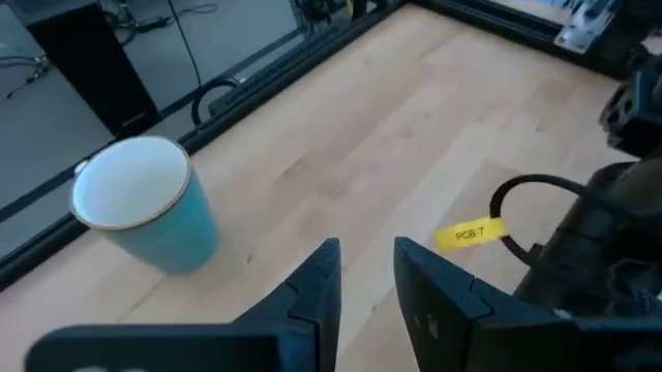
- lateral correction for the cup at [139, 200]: Left.
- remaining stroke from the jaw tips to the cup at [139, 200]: 134mm.
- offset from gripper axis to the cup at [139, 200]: Left by 156mm; down by 37mm.
